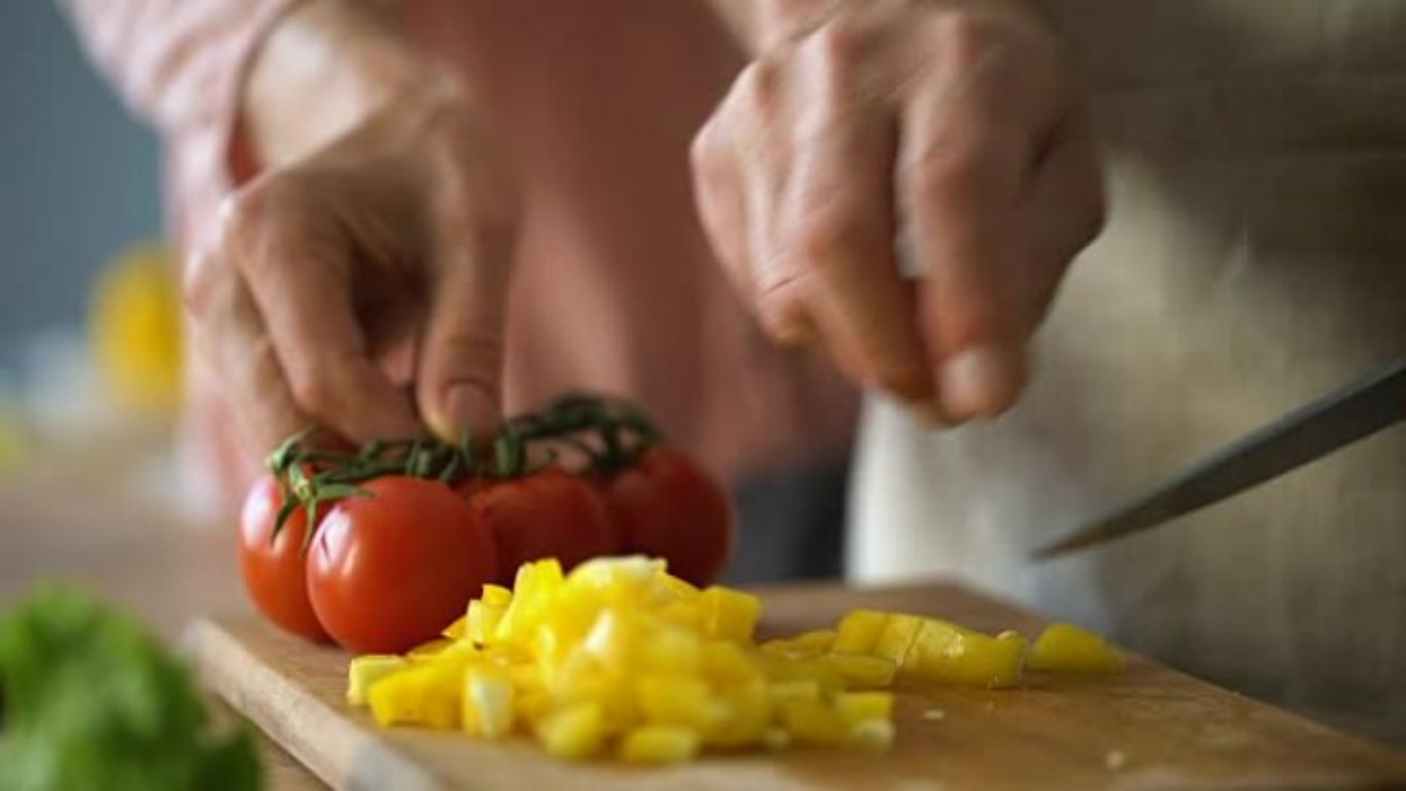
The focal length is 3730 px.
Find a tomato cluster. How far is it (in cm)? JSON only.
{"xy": [469, 518], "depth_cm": 95.4}
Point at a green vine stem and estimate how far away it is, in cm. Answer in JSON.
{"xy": [463, 459], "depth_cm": 99.9}
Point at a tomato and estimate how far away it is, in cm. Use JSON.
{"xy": [397, 563], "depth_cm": 94.0}
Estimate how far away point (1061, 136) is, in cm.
90.5
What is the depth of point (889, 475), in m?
1.196
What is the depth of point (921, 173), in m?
0.869
